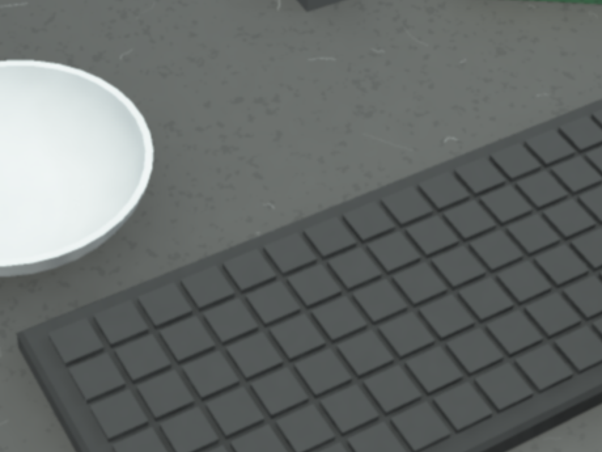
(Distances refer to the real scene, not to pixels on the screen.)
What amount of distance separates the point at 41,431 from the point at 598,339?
0.713ft

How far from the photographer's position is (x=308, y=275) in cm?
56.5

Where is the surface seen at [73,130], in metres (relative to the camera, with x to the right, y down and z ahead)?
(-0.101, -0.042, 0.623)

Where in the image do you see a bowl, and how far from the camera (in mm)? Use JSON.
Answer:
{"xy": [7, 167], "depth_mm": 614}

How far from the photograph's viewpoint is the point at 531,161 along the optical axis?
616mm

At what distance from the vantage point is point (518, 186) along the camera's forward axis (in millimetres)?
606

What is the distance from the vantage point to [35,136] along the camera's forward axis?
2.048 ft

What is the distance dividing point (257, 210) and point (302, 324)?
79mm

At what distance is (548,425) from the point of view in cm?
53.7

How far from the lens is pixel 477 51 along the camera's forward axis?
2.262 feet

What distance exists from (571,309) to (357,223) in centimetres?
9.3

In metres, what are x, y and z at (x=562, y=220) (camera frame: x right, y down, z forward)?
(0.109, -0.002, 0.593)

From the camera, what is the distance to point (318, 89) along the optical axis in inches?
26.16

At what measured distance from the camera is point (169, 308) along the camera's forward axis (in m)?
0.550
